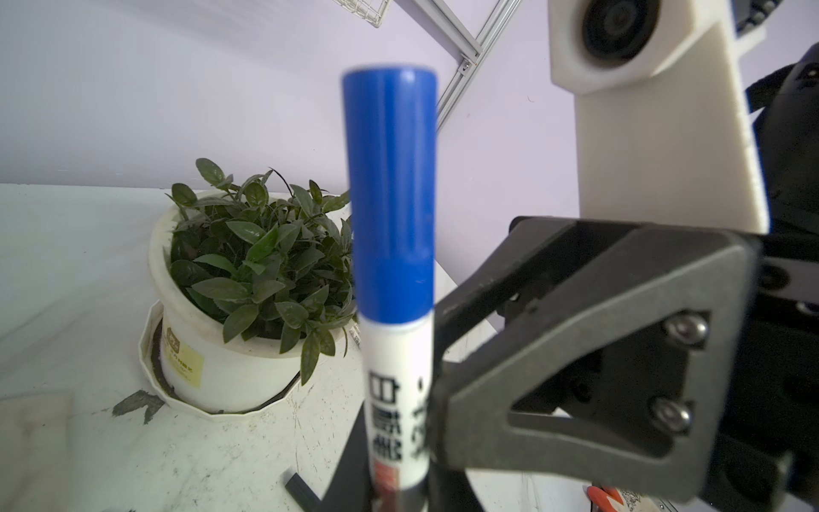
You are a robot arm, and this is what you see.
Destination is the blue cap at (390, 97). Moving the plant pot at (226, 377) there: closer to the camera or farther from the camera?
closer
Moving the potted plant so it sits at the blue cap at (390, 97): farther from the camera, or closer to the camera?
closer
The blue cap at (390, 97) stays put; if you carried the potted plant there, would you move it right or left across the image?
right
With the plant pot at (226, 377) as reference, answer right or left: where is the blue cap at (390, 97) in the image?
right
Fingers open to 1.1 inches. Is the blue cap at (390, 97) too wide for them?
nope
As the frame is displayed, does the plant pot at (226, 377) sit down or up from the blue cap at (390, 97)?
down
